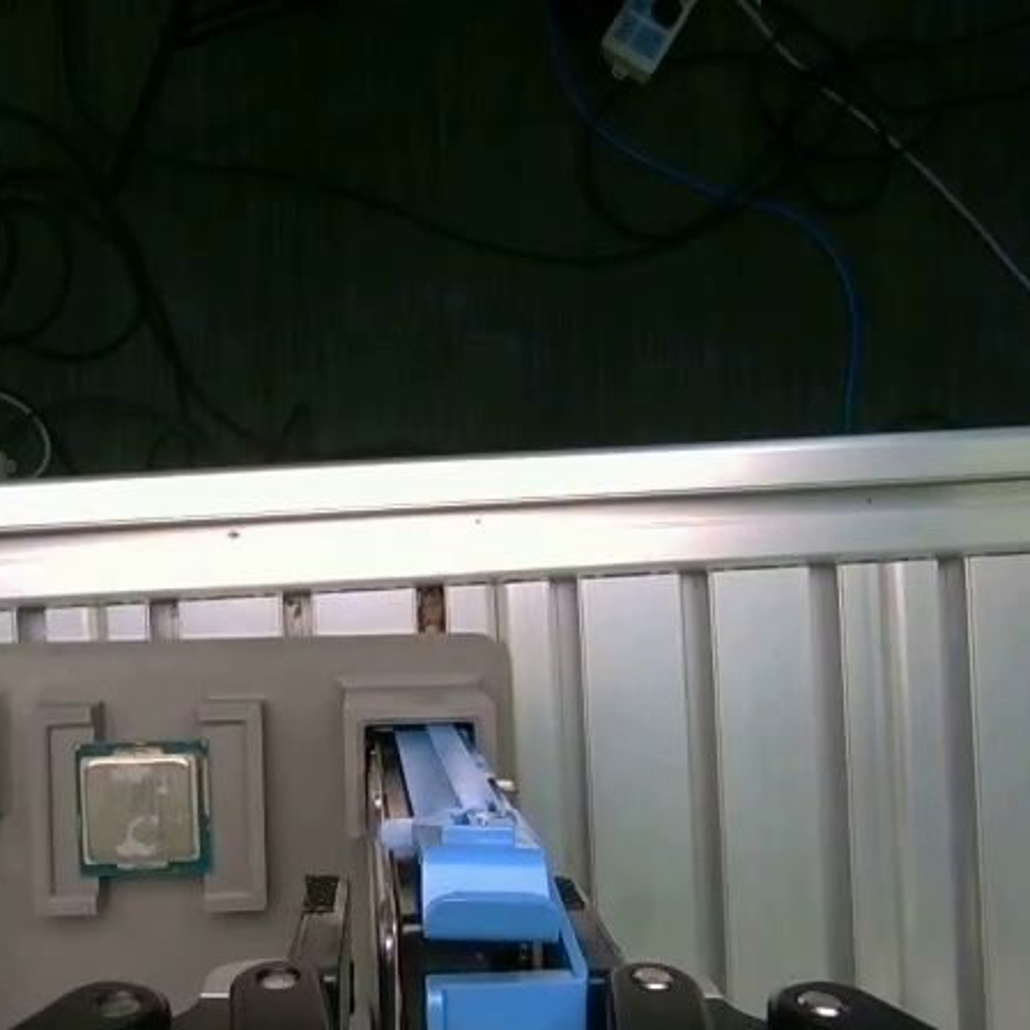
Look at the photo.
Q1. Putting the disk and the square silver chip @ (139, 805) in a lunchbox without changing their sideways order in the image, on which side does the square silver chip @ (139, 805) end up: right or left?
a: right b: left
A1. b

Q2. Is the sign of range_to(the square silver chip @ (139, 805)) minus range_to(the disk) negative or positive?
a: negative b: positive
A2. b

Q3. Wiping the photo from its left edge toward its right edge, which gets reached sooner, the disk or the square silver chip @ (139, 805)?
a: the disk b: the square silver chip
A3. b

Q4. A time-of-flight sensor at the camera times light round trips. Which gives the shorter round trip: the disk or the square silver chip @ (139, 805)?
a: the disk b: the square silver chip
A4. a

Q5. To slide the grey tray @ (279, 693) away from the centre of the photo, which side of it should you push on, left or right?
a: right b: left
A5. a

